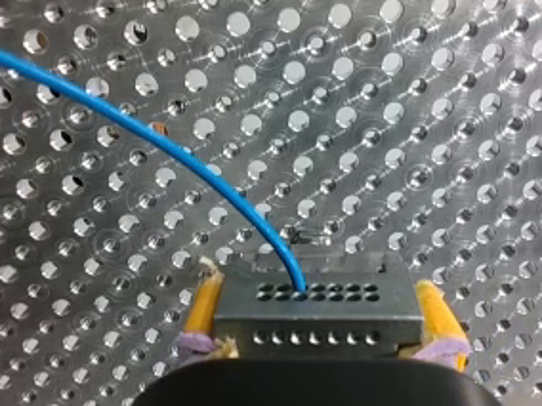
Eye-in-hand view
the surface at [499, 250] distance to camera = 260mm
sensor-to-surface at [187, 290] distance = 275mm
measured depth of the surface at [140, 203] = 259mm
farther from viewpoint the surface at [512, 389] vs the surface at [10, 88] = the surface at [512, 389]
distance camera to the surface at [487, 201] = 252mm
